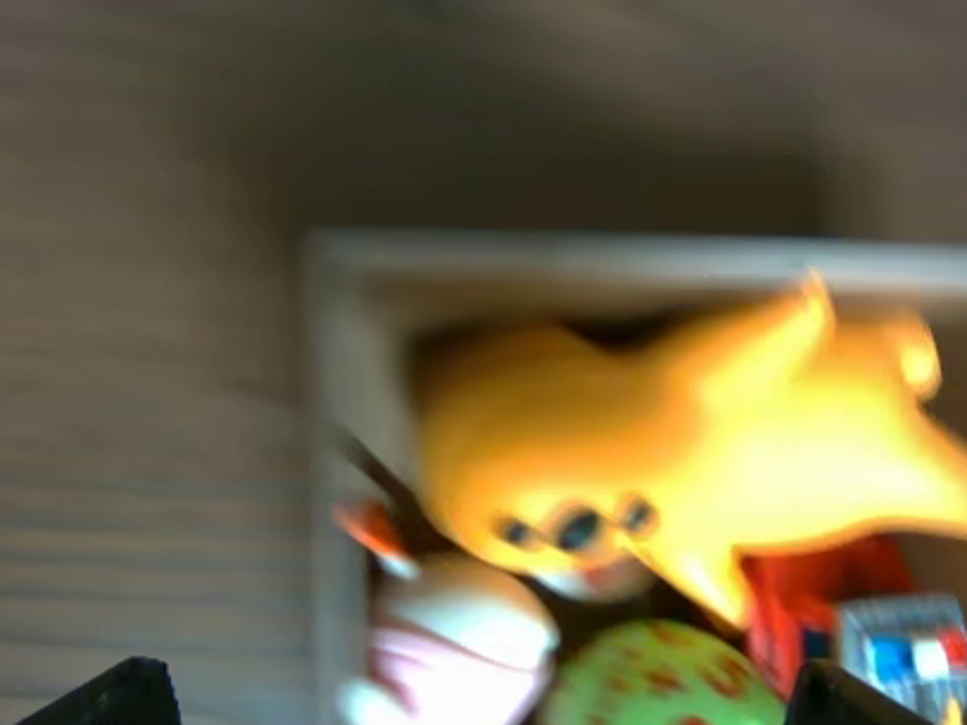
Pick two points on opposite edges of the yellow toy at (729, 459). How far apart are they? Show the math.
Physical size ≈ 12.9 cm
Edge pixels: (432, 513), (934, 423)
Size in the image = √((934 − 432)² + (513 − 423)²) = 510 px
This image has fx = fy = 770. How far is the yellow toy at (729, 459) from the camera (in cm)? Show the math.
Distance from the camera = focal length × physical size / size in the image = 770 × 12.9 / 510 = 19.5 cm
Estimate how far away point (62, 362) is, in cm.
22.3
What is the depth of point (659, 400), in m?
0.186
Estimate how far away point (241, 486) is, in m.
0.233
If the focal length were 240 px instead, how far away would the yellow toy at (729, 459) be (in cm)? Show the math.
Distance from the camera = focal length × physical size / size in the image = 240 × 12.9 / 510 = 6.1 cm
